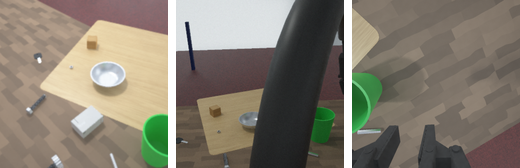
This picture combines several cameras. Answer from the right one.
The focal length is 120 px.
### what is distance of the cup at pixel (352, 101) to the camera
(in mm) No need to be exact. Spell it out.
Two hundred eighteen millimetres.

### camera to the point at (518, 139) distance pls
(in mm) No need to be exact. Spell it out.
One thousand three hundred fifty-three millimetres.

### Let me know the depth of the point at (439, 24). (in mm) No need to be exact. Spell it out.
Two hundred eighteen millimetres.

